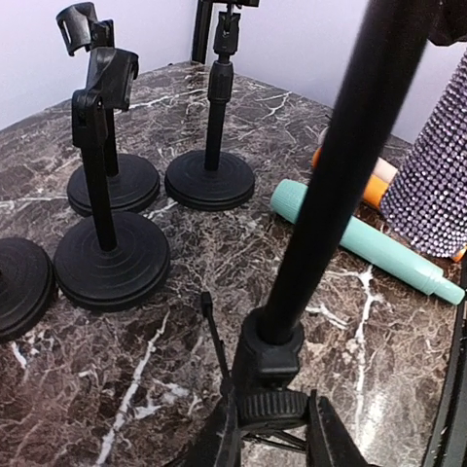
Would you be wrong to say the mint green microphone is in neither the centre nor the left of the picture?
=> No.
If the right side of the image is trimmed away right up to the gripper, is the mint green microphone removed?
=> Yes.
